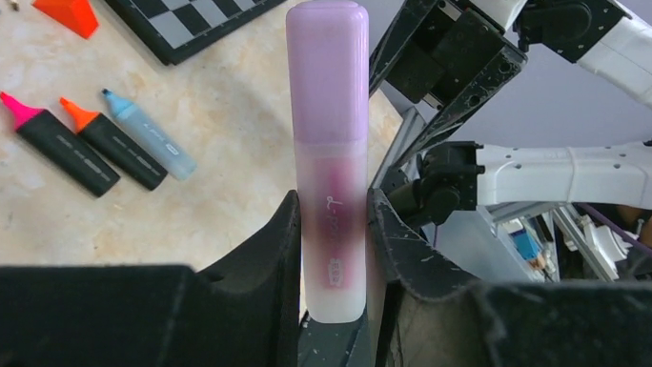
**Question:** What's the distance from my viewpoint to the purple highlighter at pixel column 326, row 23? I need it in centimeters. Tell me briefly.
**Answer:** That's 11.4 cm.

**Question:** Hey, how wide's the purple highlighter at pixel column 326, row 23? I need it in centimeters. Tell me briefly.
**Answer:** It's about 2.2 cm across.

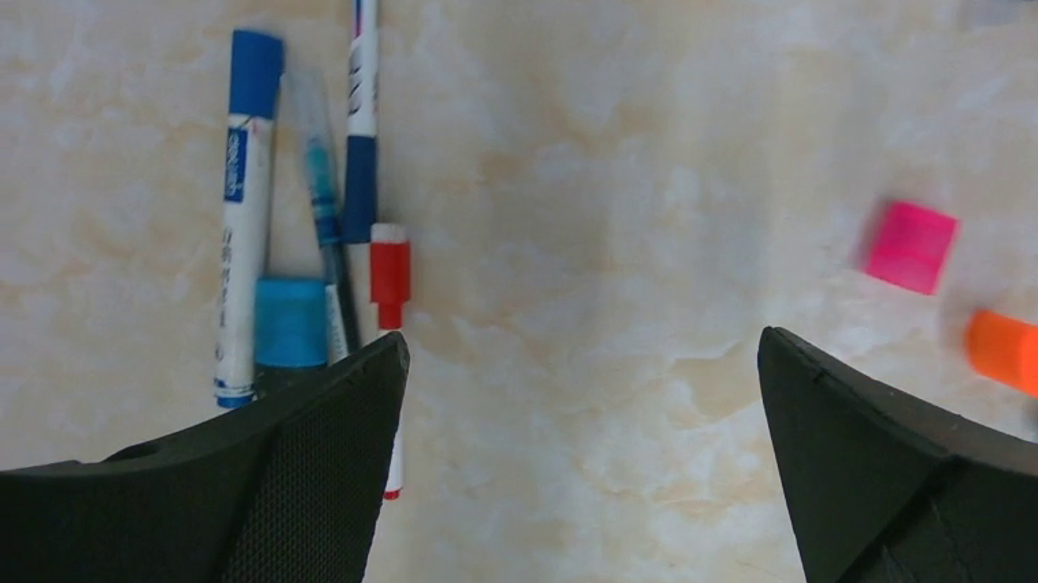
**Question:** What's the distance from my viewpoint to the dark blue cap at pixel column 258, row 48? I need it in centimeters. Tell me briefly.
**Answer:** That's 21.4 cm.

